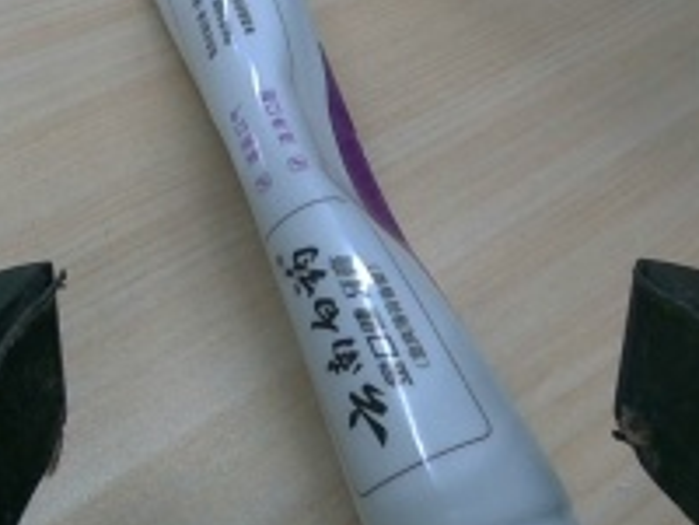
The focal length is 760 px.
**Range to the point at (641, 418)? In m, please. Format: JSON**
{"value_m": 0.093}

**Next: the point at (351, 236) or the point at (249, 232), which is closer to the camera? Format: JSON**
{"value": "point at (351, 236)"}

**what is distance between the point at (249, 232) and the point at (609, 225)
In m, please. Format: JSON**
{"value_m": 0.081}

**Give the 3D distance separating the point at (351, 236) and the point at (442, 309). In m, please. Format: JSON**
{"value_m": 0.019}

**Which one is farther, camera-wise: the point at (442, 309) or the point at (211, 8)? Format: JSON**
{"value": "point at (211, 8)"}

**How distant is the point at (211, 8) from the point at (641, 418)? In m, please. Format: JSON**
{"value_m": 0.120}

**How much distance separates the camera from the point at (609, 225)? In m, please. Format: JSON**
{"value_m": 0.176}

